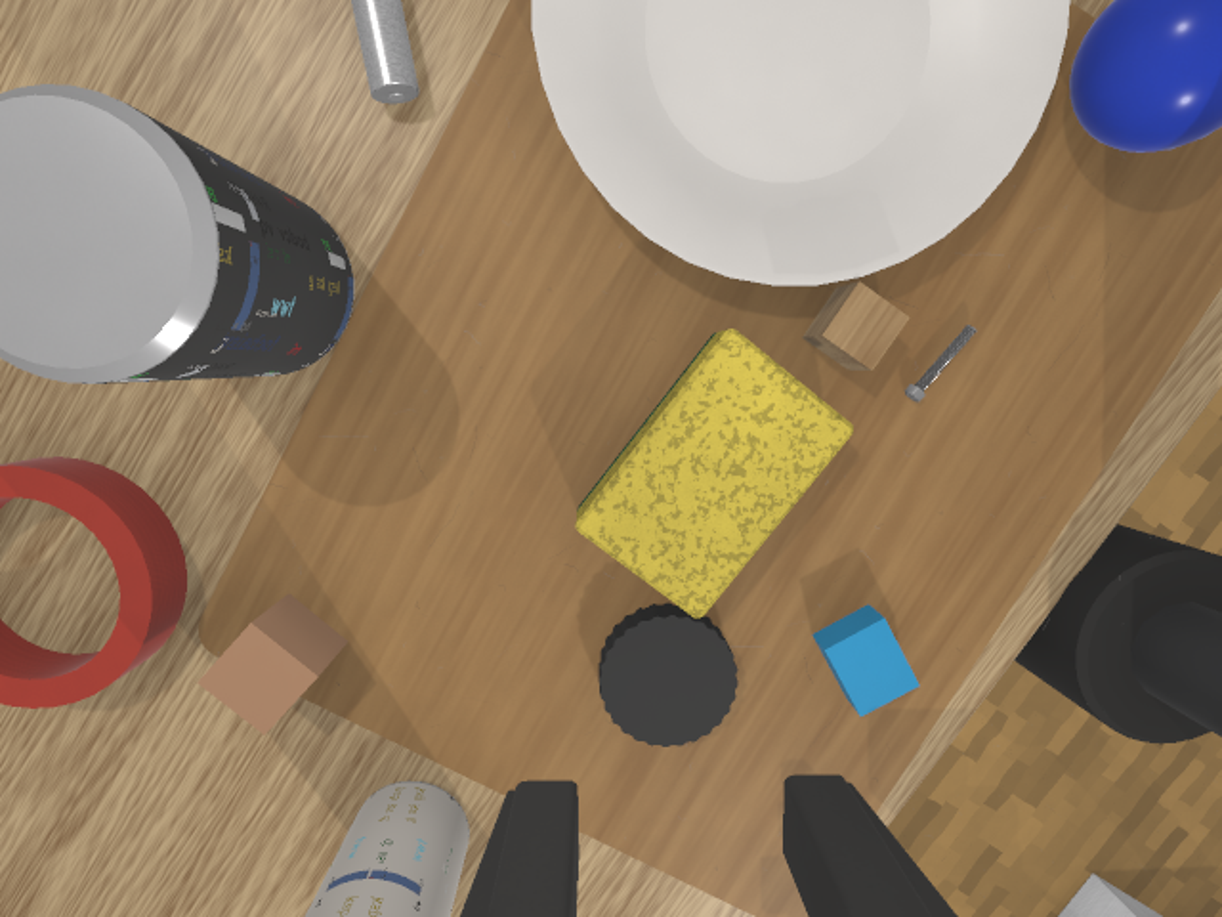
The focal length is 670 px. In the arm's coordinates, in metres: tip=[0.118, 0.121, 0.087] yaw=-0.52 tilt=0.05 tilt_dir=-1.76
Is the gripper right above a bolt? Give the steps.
Bolt: pixel (940, 363)
Where the gripper would land: (620, 519)
Gap right in the image ≈ 0.138 m
Gap up in the image ≈ 0.058 m
Image right, in the arm's axes = (cos(yaw), sin(yaw)) = (cos(-0.52), sin(-0.52)) = (0.868, -0.497)
Image up, in the arm's axes = (-sin(yaw), cos(yaw)) = (0.497, 0.868)
Move = gap right × image right + gap up × image up = 0.138 × (0.868, -0.497) + 0.058 × (0.497, 0.868) = (0.149, -0.018) m
Goal = tip + move = (0.118, 0.121) + (0.149, -0.018) = (0.267, 0.103) m
Length of the move = √(0.149² + (-0.018)²) = 0.150 m
Lined up (within 0.02 m)? 0.150 ≥ 0.02, so no
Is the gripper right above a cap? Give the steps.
Cap: pixel (667, 675)
Where the gripper would land: (620, 519)
Gap right in the image ≈ 0.020 m
Gap up in the image ≈ -0.074 m
Image right, in the arm's axes = (cos(yaw), sin(yaw)) = (cos(-0.52), sin(-0.52)) = (0.868, -0.497)
Image up, in the arm's axes = (-sin(yaw), cos(yaw)) = (0.497, 0.868)
Move = gap right × image right + gap up × image up = 0.020 × (0.868, -0.497) + (-0.074) × (0.497, 0.868) = (-0.019, -0.074) m
Goal = tip + move = (0.118, 0.121) + (-0.019, -0.074) = (0.099, 0.047) m
Length of the move = √((-0.019)² + (-0.074)²) = 0.076 m
Lined up (within 0.02 m)? 0.076 ≥ 0.02, so no
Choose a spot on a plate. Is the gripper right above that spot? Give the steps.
Plate: pixel (797, 121)
Where the gripper would land: (620, 519)
Gap right in the image ≈ 0.075 m
Gap up in the image ≈ 0.156 m
Image right, in the arm's axes = (cos(yaw), sin(yaw)) = (cos(-0.52), sin(-0.52)) = (0.868, -0.497)
Image up, in the arm's axes = (-sin(yaw), cos(yaw)) = (0.497, 0.868)
Move = gap right × image right + gap up × image up = 0.075 × (0.868, -0.497) + 0.156 × (0.497, 0.868) = (0.143, 0.098) m
Goal = tip + move = (0.118, 0.121) + (0.143, 0.098) = (0.261, 0.219) m
Length of the move = √(0.143² + 0.098²) = 0.173 m
Lined up (within 0.02 m)? 0.173 ≥ 0.02, so no
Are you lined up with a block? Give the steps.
Block: pixel (865, 660)
Where the gripper would land: (620, 519)
Gap right in the image ≈ 0.107 m
Gap up in the image ≈ -0.069 m
Image right, in the arm's axes = (cos(yaw), sin(yaw)) = (cos(-0.52), sin(-0.52)) = (0.868, -0.497)
Image up, in the arm's axes = (-sin(yaw), cos(yaw)) = (0.497, 0.868)
Move = gap right × image right + gap up × image up = 0.107 × (0.868, -0.497) + (-0.069) × (0.497, 0.868) = (0.059, -0.113) m
Goal = tip + move = (0.118, 0.121) + (0.059, -0.113) = (0.177, 0.008) m
Length of the move = √(0.059² + (-0.113)²) = 0.127 m
Lined up (within 0.02 m)? 0.127 ≥ 0.02, so no
